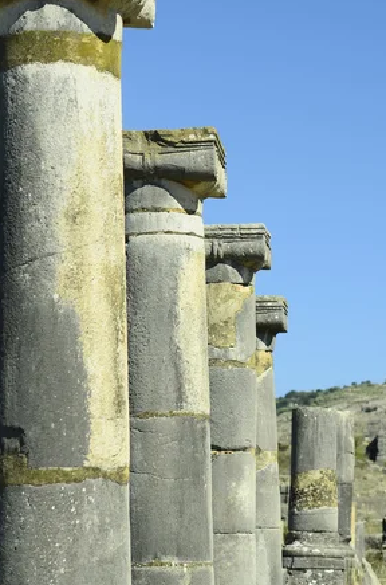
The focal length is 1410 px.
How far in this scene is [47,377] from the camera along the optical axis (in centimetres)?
573

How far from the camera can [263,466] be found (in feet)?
48.4

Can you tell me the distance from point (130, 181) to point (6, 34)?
335cm

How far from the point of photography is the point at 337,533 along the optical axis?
18557 millimetres

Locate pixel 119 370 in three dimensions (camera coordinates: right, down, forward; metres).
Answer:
(-0.31, 0.33, 5.98)

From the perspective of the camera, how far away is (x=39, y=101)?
5.91m

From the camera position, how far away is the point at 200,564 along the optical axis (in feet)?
29.4

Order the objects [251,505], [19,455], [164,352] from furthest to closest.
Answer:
[251,505], [164,352], [19,455]

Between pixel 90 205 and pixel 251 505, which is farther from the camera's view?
pixel 251 505

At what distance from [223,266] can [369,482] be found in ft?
126

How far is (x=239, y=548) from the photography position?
11442mm

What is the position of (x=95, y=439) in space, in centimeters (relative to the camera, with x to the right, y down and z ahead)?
(-40, 60, 579)

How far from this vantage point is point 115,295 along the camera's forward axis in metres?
6.00

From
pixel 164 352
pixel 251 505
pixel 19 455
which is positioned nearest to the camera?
pixel 19 455

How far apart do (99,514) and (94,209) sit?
126 centimetres

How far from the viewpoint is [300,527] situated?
60.2ft

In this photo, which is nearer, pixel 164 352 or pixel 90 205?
pixel 90 205

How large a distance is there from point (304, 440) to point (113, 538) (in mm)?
13531

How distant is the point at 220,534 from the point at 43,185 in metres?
6.18

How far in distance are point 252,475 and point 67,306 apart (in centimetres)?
631

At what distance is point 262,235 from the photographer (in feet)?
40.2

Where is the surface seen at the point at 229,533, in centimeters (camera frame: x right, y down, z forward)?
(30, 196, 1147)
